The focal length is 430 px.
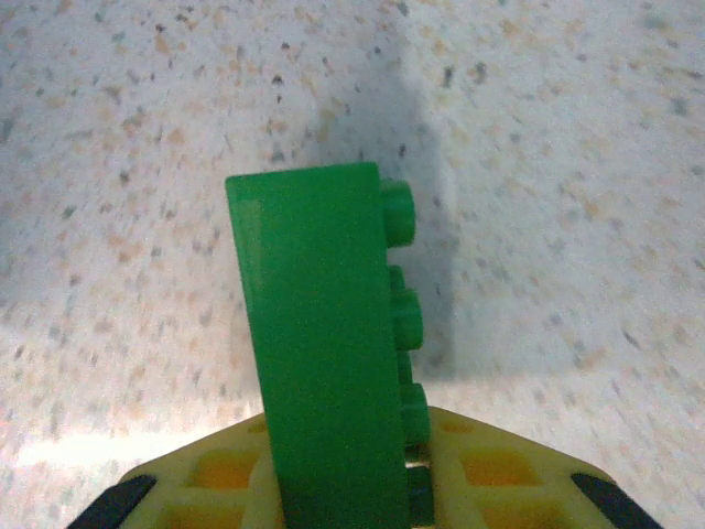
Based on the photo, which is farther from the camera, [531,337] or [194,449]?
[531,337]

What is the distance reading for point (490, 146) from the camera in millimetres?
94

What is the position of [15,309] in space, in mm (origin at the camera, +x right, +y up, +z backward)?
(-77, -9, -98)

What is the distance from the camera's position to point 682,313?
0.345 ft

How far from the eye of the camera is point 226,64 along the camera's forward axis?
88 millimetres

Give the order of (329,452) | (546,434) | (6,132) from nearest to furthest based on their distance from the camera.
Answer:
1. (329,452)
2. (6,132)
3. (546,434)

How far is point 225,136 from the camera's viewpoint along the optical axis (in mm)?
91

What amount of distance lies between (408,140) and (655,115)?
0.055m

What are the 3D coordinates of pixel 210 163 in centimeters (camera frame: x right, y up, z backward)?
(-3.1, 2.3, -9.3)

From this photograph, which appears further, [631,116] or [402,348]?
[631,116]

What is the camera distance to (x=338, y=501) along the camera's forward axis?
7.0 cm

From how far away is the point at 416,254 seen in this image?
99 millimetres

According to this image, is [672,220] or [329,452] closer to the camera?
[329,452]

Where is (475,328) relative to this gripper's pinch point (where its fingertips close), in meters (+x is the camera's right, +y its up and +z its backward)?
(0.028, 0.020, -0.011)

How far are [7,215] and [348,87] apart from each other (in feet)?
0.260

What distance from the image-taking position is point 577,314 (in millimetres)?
104

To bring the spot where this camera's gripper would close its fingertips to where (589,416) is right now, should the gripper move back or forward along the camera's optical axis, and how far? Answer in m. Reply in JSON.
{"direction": "forward", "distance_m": 0.017}

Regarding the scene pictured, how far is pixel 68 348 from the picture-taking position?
10.0cm

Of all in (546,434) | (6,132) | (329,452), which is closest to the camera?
(329,452)

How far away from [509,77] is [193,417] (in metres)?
0.107

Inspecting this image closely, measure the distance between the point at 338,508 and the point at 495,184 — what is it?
72 millimetres

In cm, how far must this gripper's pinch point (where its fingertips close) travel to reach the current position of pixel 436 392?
2.4

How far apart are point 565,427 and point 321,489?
0.239 ft

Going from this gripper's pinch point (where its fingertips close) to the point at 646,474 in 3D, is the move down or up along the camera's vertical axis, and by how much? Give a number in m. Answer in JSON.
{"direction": "down", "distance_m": 0.021}

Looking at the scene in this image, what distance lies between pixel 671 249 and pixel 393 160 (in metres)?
0.070

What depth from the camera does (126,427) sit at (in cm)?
10.6

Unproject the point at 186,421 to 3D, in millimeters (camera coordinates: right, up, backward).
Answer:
(-41, -38, -106)
